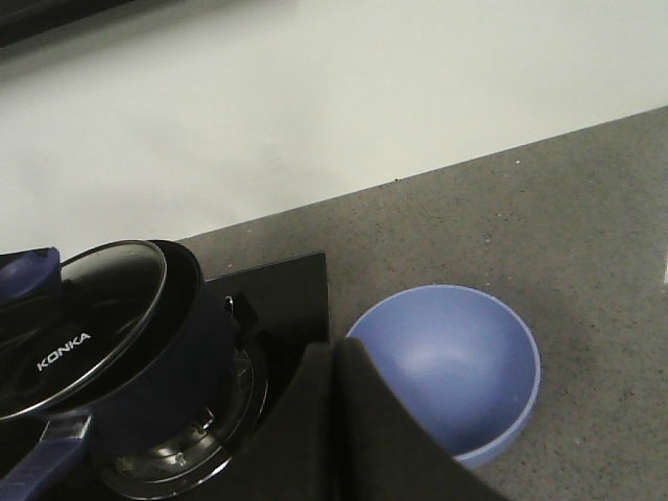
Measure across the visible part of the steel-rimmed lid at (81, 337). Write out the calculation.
True size ≈ 6.7 cm
Opposite edges: (53, 294), (104, 370)
Apparent size = √((104 − 53)² + (370 − 294)²) = 92 px
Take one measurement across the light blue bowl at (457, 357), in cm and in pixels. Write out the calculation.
True size ≈ 14.4 cm
Opposite edges: (402, 292), (520, 430)
Apparent size = √((520 − 402)² + (430 − 292)²) = 182 px
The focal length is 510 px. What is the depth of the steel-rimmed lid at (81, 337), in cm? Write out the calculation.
Depth = focal length × true size ÷ apparent size = 510 × 6.7 ÷ 92 = 37.1 cm
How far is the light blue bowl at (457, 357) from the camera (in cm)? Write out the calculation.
Depth = focal length × true size ÷ apparent size = 510 × 14.4 ÷ 182 = 40.4 cm
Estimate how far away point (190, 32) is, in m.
0.526
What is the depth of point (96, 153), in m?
0.607
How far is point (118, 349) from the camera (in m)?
0.357
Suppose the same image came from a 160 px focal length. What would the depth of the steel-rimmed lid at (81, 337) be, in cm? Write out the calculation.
Depth = focal length × true size ÷ apparent size = 160 × 6.7 ÷ 92 = 11.7 cm
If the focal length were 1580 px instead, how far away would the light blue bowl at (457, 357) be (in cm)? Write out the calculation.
Depth = focal length × true size ÷ apparent size = 1580 × 14.4 ÷ 182 = 125.0 cm
